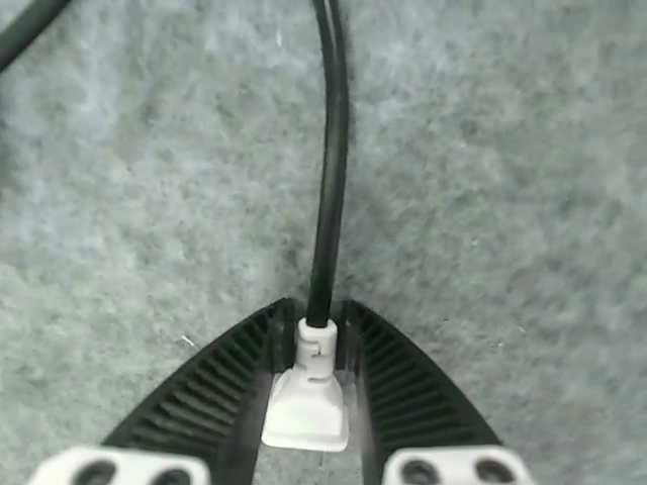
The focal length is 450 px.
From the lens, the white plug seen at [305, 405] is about 12 centimeters away.
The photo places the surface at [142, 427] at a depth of 8 centimeters.
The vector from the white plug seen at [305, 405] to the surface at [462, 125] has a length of 8 centimeters.
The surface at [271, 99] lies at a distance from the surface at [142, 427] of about 7 centimeters.
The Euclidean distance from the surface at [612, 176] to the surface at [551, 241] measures 2 centimeters.
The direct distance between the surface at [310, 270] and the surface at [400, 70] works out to 5 centimeters.
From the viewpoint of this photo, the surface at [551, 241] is 11 centimeters away.
